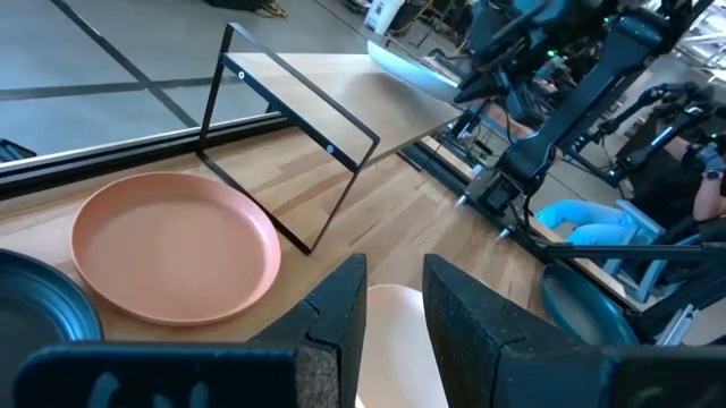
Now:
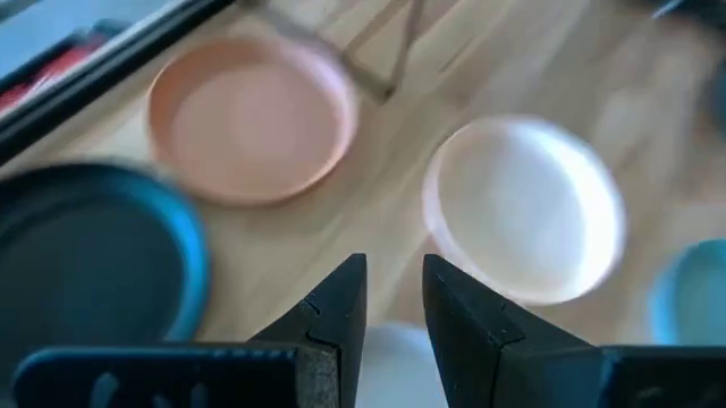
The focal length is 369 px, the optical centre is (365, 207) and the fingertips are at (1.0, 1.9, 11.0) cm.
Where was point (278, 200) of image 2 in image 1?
[189, 323]
